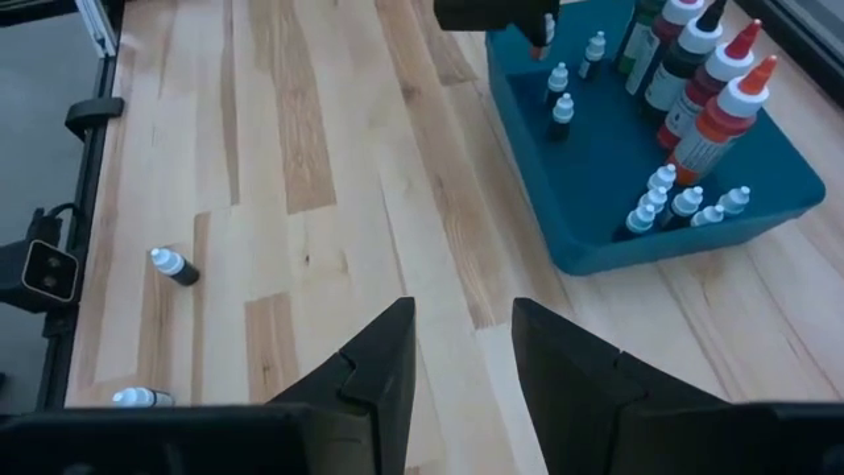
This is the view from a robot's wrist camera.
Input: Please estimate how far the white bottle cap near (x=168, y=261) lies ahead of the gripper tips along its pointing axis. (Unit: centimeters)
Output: 21.2
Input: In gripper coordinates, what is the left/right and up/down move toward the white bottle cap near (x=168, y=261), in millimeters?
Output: left 213, down 78
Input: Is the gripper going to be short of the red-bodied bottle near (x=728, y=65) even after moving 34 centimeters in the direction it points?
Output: No
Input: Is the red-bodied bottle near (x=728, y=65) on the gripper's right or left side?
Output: right
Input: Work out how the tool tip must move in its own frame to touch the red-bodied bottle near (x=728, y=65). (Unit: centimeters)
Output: right 21.4, up 6.7, forward 24.2
